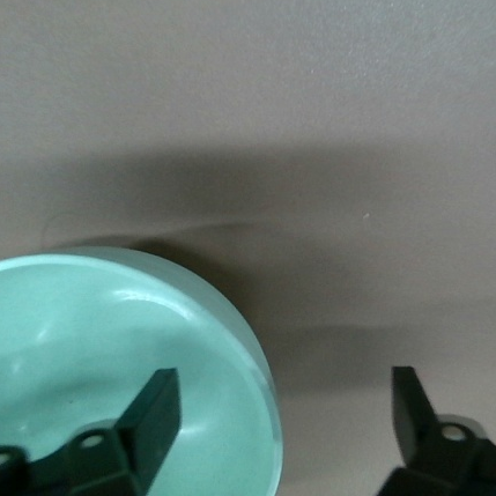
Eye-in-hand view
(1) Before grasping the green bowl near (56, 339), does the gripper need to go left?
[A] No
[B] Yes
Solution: [B]
